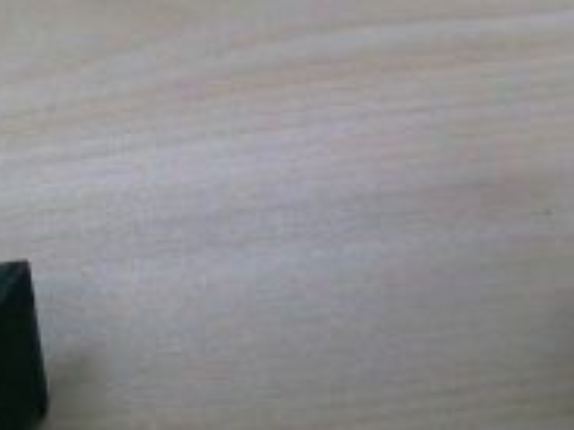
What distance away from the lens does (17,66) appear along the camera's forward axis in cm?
12.8

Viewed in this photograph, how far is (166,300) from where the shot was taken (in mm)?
107

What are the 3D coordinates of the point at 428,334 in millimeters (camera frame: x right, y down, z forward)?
(22, 19, 104)

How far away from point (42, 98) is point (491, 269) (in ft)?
0.279

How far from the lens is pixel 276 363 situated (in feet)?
0.336

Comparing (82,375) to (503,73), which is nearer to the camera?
(82,375)

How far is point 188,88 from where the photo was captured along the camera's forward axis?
0.126m

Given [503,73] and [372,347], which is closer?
[372,347]

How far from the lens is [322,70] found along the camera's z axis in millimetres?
128

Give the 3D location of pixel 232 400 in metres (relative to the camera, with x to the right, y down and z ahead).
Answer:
(-0.008, 0.028, 0.100)

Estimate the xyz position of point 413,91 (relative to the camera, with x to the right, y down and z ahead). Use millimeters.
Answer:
(23, -22, 125)

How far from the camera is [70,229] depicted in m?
0.113

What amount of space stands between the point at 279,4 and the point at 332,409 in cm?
7.9

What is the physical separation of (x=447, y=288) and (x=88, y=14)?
0.281ft

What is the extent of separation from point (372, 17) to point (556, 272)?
0.196ft

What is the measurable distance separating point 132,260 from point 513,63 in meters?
0.078

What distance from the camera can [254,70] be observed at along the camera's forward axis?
5.03 inches

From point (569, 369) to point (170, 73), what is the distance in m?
0.086

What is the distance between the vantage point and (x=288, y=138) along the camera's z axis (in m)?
0.121

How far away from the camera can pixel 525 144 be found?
120 mm

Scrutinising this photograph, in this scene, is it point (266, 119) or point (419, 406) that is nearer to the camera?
point (419, 406)
